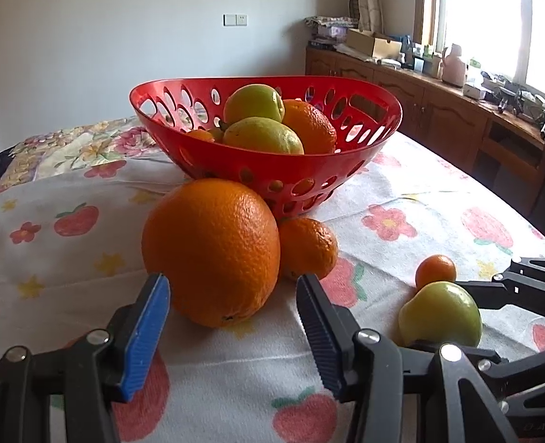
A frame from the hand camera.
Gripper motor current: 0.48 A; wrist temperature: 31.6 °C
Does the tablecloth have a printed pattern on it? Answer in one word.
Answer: Yes
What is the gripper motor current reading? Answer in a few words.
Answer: 0.48 A
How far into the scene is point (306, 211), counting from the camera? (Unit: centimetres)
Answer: 26.3 centimetres.
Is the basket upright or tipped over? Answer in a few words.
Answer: It is upright.
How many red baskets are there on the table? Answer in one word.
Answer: One
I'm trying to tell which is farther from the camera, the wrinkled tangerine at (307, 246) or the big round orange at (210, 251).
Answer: The wrinkled tangerine.
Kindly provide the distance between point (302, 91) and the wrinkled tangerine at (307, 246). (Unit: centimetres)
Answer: 23.9 centimetres.
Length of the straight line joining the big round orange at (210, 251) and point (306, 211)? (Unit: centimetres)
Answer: 14.5 centimetres.
